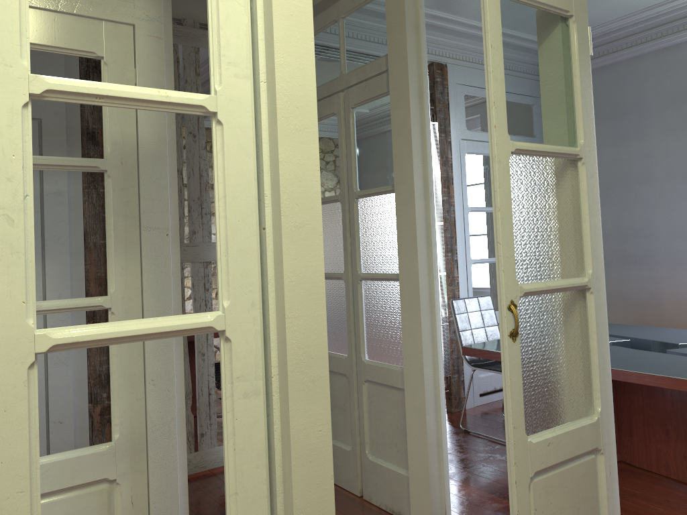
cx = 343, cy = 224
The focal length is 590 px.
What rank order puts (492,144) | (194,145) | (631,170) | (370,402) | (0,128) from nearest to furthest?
1. (0,128)
2. (492,144)
3. (370,402)
4. (194,145)
5. (631,170)

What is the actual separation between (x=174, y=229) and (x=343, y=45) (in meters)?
1.68

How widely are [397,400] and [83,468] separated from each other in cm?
152

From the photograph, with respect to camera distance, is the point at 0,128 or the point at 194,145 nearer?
the point at 0,128

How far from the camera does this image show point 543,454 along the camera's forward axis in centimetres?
177

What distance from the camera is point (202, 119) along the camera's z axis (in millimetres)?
3711

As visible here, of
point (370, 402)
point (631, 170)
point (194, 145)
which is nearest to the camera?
point (370, 402)

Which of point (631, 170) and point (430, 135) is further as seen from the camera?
point (631, 170)

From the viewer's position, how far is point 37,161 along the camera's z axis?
1779 mm

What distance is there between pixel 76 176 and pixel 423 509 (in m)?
2.45

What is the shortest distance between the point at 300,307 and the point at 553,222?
102cm

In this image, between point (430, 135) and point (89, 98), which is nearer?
point (89, 98)

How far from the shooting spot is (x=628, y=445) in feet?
11.2

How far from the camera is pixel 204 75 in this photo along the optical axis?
553cm

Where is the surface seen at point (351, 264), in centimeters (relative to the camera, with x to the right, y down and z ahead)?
(5, 22, 320)

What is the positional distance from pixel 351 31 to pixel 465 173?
2.07m

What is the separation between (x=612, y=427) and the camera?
1.98 meters

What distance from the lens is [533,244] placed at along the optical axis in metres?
1.83

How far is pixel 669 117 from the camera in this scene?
4.64 m

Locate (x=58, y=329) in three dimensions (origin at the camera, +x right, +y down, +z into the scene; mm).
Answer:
(-490, 181, 1020)

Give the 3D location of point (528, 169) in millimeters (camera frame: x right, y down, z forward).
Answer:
(571, -168, 1836)

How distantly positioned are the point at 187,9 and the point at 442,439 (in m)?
2.95

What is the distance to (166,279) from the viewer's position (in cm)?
197
